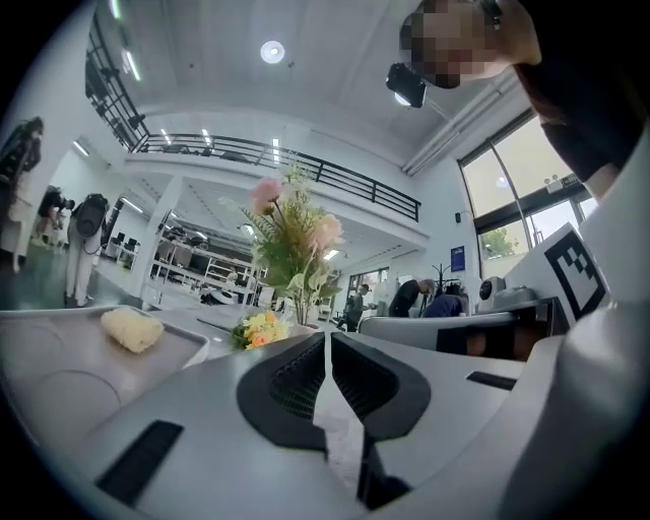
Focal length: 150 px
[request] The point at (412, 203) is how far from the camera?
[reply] Around 3.49 m.
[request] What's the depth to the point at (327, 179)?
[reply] 2.95 m, roughly.
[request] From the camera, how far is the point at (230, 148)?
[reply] Around 2.64 m.
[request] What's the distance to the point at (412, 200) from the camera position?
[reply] The point at (412, 200) sits about 3.40 m away.
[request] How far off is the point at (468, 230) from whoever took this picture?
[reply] Close to 2.12 m.
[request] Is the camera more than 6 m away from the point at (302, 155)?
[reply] No.
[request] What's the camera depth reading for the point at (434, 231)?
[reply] I'd estimate 2.92 m.
